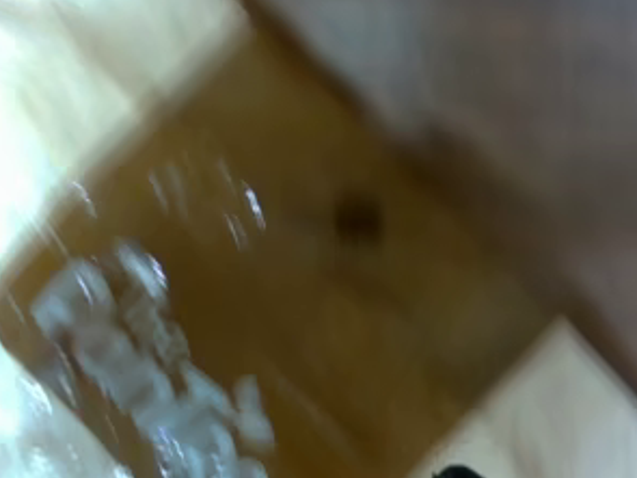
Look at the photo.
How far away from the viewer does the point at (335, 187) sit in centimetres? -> 12.1cm
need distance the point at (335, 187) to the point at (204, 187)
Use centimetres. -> 2.2cm
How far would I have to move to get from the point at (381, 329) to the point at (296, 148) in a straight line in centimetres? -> 3.5cm
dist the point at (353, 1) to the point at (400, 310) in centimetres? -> 5.2cm
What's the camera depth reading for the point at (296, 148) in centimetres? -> 12.0cm
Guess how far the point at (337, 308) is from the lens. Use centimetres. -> 12.3cm
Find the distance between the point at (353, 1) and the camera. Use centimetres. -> 11.5cm
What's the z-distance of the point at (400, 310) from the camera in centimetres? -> 12.5cm
